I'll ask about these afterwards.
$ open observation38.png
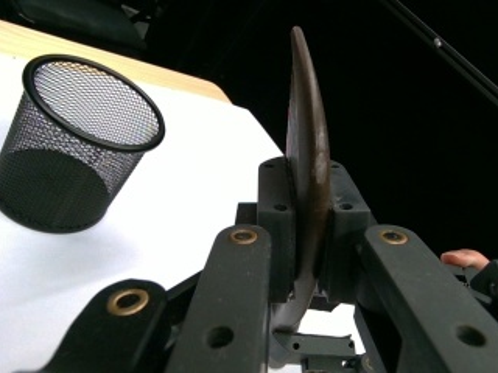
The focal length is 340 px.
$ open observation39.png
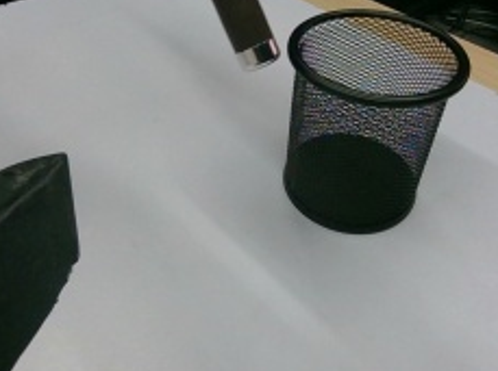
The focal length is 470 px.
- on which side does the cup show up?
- Right
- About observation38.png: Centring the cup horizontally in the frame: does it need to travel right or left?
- Right
